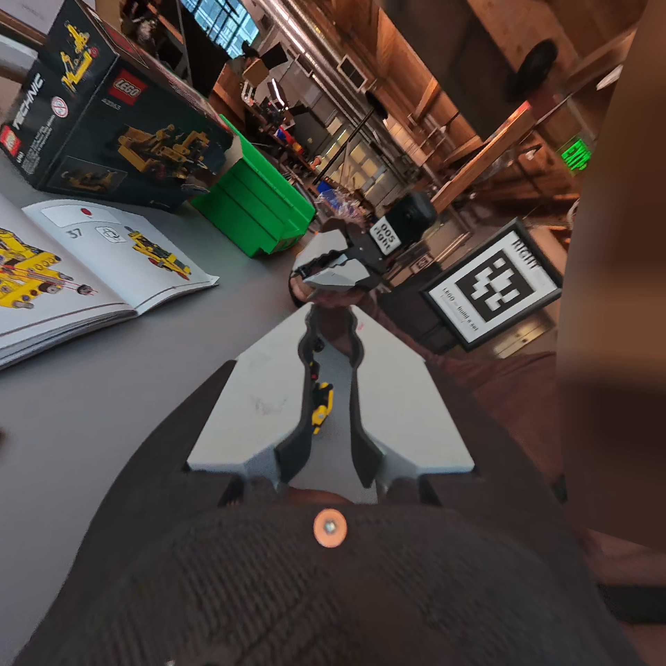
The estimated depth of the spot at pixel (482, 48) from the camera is 3.12 metres.
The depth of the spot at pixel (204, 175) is 0.32 metres.
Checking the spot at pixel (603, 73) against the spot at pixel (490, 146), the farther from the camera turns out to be the spot at pixel (490, 146).
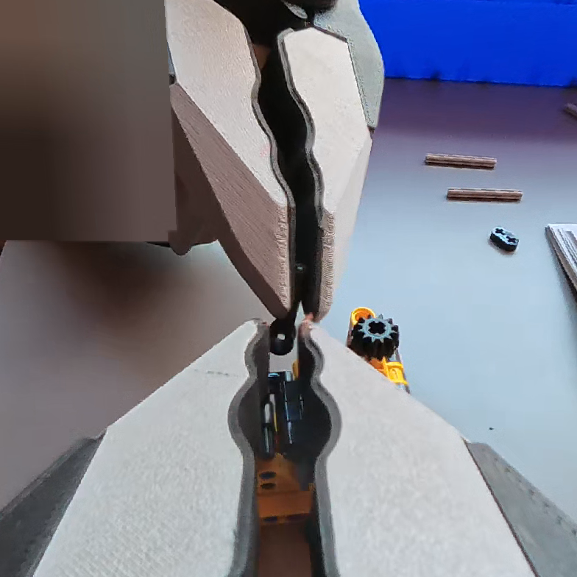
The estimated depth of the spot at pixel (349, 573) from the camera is 0.07 metres.
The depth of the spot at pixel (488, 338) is 0.26 metres.
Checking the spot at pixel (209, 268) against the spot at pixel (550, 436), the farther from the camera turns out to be the spot at pixel (209, 268).
